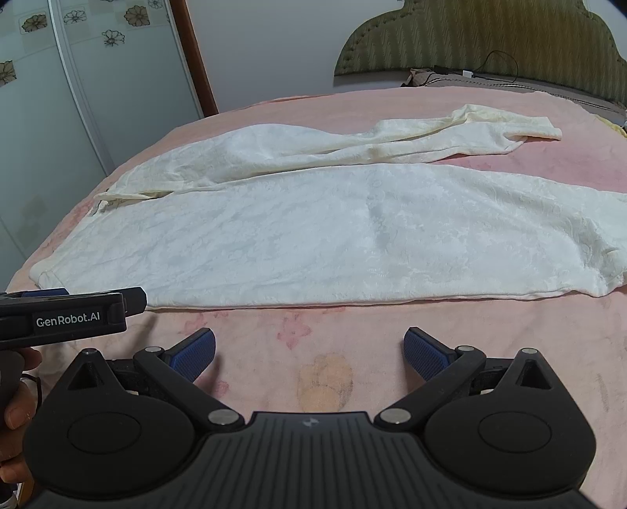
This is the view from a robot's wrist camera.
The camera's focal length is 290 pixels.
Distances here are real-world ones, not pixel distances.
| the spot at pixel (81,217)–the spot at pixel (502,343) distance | 23.8 inches |
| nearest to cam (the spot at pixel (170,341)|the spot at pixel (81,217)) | The spot at pixel (170,341) |
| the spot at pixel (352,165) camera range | 11.3 inches |
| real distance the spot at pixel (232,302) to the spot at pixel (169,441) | 5.5 inches |
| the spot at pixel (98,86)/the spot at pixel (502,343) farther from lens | The spot at pixel (98,86) |
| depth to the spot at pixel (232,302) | 7.3 inches |
